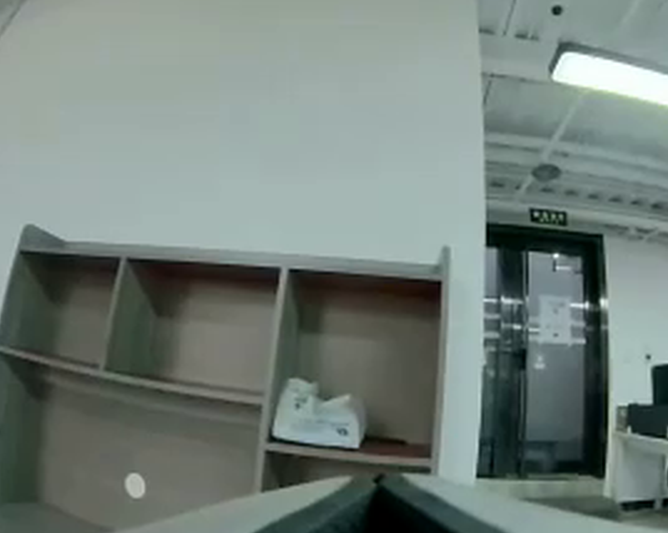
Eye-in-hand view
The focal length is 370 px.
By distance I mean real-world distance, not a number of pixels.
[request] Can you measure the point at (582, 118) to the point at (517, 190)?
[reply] Approximately 883 millimeters
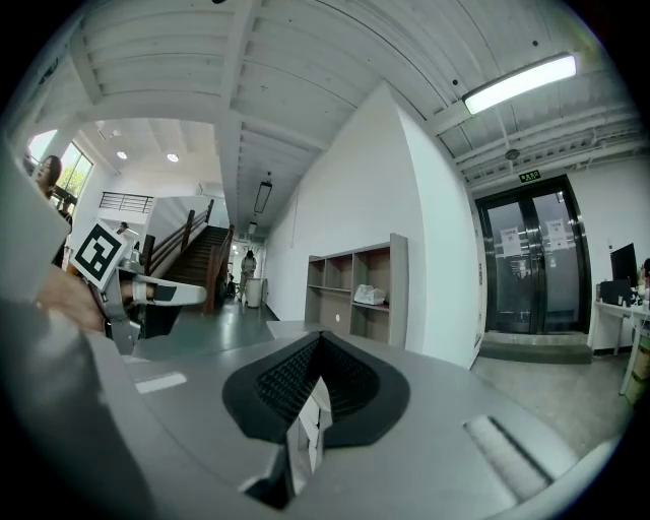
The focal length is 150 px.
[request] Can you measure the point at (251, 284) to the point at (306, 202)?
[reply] Approximately 2669 millimeters
